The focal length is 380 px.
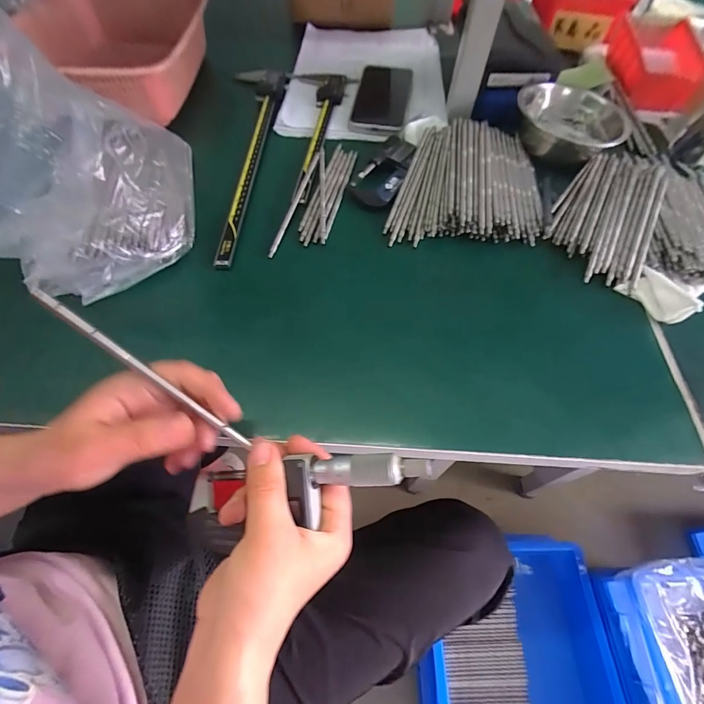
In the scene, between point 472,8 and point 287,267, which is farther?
point 472,8

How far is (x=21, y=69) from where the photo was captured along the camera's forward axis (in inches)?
8.60

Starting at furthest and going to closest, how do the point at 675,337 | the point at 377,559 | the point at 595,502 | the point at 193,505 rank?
the point at 595,502, the point at 377,559, the point at 675,337, the point at 193,505

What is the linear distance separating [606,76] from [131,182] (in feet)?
1.95

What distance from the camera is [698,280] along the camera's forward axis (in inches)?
14.57

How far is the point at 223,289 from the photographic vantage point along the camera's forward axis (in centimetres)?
35.3

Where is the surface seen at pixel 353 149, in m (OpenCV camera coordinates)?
(0.002, -0.245, 0.466)

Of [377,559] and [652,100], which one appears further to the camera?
[652,100]

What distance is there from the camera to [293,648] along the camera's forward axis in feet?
1.21

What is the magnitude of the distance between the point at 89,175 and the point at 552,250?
41.2 centimetres

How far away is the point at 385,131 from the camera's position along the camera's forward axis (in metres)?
0.46

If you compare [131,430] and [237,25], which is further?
[237,25]

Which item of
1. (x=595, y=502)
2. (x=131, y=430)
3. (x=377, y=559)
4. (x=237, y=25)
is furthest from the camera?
(x=595, y=502)

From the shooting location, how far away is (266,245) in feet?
1.28

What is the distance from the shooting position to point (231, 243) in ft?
1.23

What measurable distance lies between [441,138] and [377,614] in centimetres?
51.3

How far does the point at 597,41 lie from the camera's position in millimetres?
599

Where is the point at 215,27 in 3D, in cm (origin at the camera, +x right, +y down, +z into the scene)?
(-24.9, -59.1, 70.0)

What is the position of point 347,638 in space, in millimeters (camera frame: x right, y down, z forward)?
(-4, 284, 380)

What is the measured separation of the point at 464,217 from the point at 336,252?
12.9 centimetres

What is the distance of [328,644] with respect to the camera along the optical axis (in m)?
0.38

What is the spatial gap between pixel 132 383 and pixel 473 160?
38.4cm

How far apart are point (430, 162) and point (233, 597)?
17.17 inches
